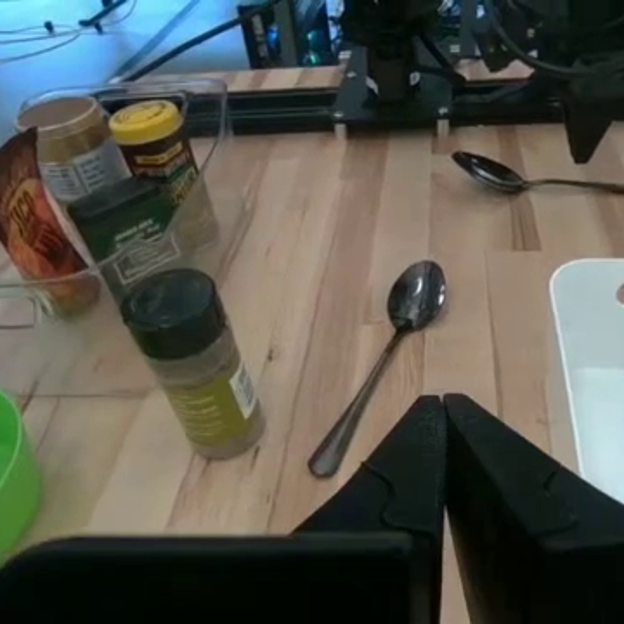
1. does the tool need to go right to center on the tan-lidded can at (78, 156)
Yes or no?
no
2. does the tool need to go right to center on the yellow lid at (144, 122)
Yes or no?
no
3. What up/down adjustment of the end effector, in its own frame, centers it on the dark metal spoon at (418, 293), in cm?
down: 6
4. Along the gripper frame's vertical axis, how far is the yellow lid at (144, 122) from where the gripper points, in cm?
up: 5
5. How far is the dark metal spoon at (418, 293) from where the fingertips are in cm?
28
